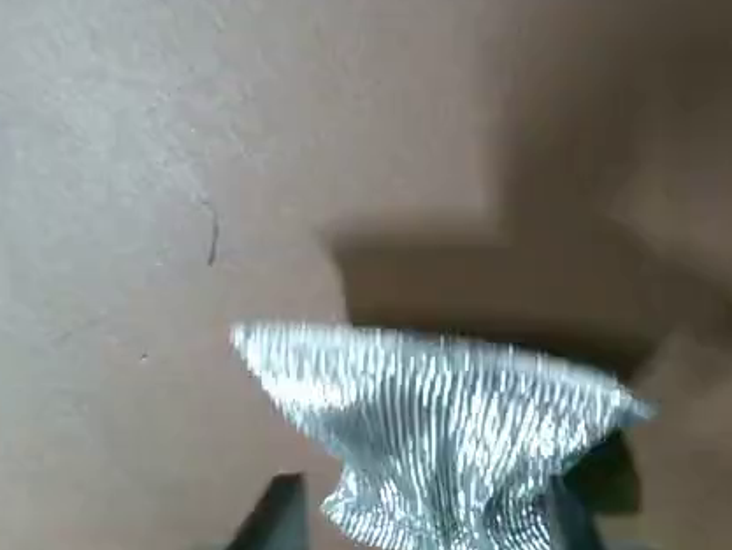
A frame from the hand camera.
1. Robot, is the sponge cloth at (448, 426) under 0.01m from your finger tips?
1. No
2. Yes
1
